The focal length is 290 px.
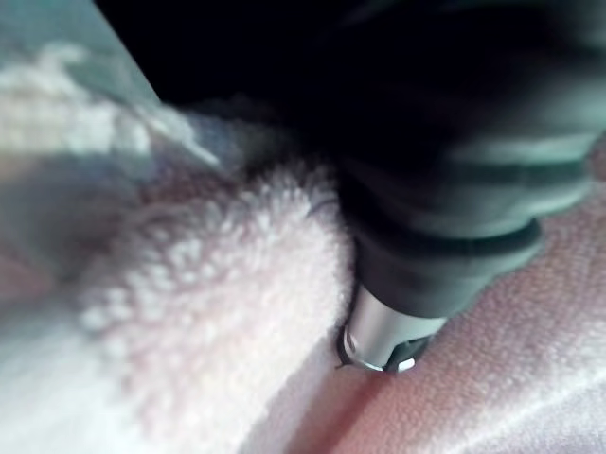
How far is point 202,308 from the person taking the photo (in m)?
0.066

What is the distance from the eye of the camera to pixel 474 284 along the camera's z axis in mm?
74

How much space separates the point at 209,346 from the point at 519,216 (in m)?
0.077

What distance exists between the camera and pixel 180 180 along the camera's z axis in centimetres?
6.7

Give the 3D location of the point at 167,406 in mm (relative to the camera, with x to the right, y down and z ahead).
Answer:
(-30, 36, 62)

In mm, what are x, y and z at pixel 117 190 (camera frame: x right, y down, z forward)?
(-41, -10, 61)

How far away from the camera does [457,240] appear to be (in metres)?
0.067

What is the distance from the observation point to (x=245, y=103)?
0.080 meters

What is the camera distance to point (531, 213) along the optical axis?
0.210 ft

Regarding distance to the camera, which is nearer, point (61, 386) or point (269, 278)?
point (61, 386)

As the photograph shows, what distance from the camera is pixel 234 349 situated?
0.244 feet

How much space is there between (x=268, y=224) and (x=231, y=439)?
63 millimetres

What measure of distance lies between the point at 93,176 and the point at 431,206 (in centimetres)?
7.1

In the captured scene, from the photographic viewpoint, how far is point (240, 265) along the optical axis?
0.072 meters

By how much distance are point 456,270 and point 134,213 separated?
0.075 m

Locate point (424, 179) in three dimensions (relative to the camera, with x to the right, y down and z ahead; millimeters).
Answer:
(24, -13, 61)

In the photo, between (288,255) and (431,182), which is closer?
(431,182)

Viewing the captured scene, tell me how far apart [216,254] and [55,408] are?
0.038m

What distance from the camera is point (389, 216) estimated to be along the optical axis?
71mm

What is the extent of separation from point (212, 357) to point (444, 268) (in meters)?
0.060
